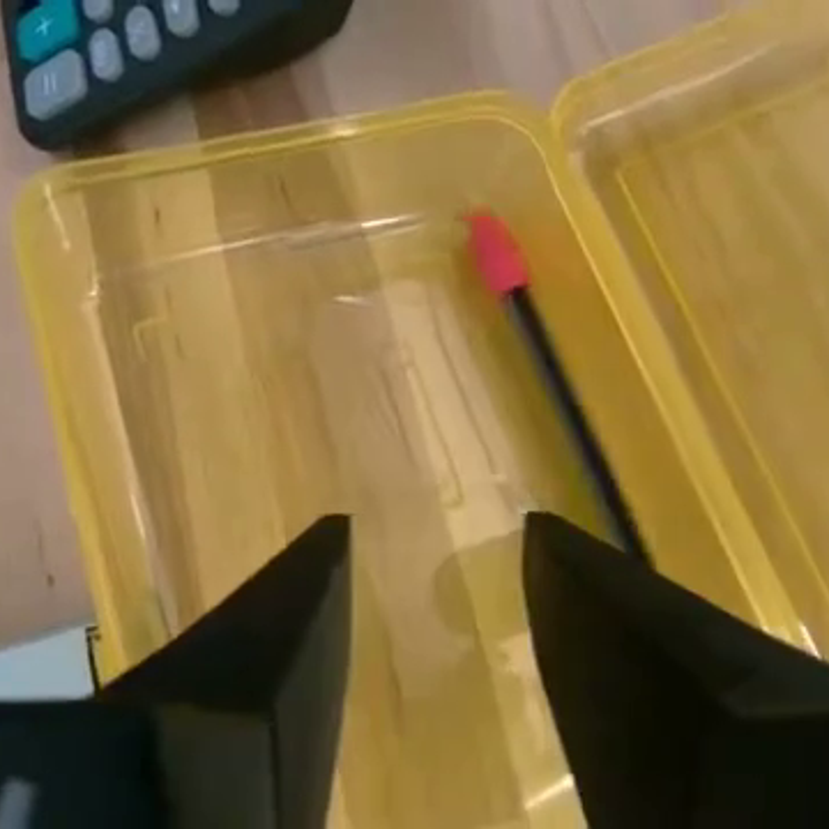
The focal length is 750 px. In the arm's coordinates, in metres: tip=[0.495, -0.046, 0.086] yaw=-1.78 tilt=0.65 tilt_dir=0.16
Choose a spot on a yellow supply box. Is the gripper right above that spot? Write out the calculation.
Yellow supply box: pixel (293, 300)
Spot straight below the gripper: (502, 564)
Error right in the image ≈ -0.055 m
Error up in the image ≈ 0.073 m
Image right, in the arm's axes = (cos(yaw), sin(yaw)) = (cos(-1.78), sin(-1.78)) = (-0.208, -0.978)
Image up, in the arm's axes = (-sin(yaw), cos(yaw)) = (0.978, -0.208)
Move = error right × image right + error up × image up = -0.055 × (-0.208, -0.978) + 0.073 × (0.978, -0.208) = (0.083, 0.039) m
New position = tip + move = (0.495, -0.046) + (0.083, 0.039) = (0.578, -0.007) m
Length of the move = √(0.083² + 0.039²) = 0.092 m
Lined up (within 0.02 m)? 0.092 ≥ 0.02, so no
